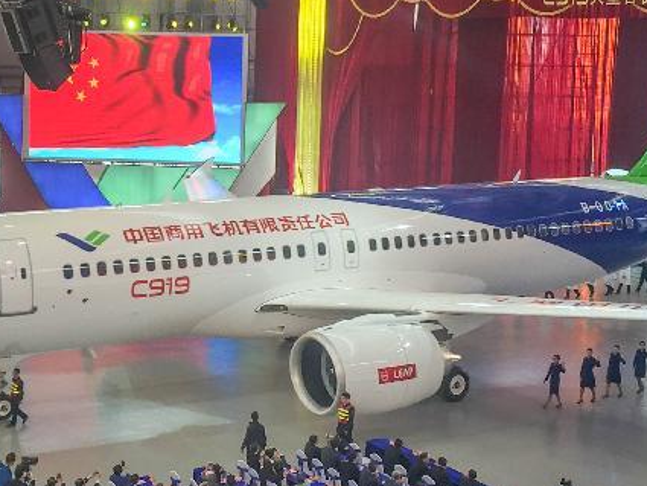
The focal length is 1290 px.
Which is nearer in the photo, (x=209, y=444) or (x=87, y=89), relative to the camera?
(x=209, y=444)

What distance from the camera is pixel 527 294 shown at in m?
27.4

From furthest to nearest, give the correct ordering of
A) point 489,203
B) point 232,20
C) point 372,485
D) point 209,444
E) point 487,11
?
point 232,20
point 487,11
point 489,203
point 209,444
point 372,485

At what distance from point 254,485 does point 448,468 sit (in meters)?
2.87

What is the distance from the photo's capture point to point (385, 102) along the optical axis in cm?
4196

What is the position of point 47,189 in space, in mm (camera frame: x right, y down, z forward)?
(-9007, -1750, 41776)

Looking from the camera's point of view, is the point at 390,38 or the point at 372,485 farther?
the point at 390,38

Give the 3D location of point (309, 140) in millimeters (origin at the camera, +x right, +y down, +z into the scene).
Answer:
(-477, -3461, 44078)

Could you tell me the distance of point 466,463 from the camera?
65.0 feet

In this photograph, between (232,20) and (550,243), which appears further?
(232,20)

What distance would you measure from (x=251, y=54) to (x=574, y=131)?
13184mm

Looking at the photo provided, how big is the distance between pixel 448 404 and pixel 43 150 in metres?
20.6

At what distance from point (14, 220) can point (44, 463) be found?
4424 millimetres

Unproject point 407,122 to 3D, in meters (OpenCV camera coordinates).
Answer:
(2.63, -3.81, 41.45)

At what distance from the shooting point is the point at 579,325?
100 feet

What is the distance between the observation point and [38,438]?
2018 cm

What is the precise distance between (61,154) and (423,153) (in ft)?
37.0

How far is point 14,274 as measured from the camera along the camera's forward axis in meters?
20.2

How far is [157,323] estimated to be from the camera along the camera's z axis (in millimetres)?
22071

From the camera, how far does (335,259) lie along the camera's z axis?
79.2 feet

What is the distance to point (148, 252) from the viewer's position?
71.4 ft

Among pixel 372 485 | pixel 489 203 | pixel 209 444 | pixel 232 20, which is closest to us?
pixel 372 485

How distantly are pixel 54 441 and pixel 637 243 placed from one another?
14.2 meters
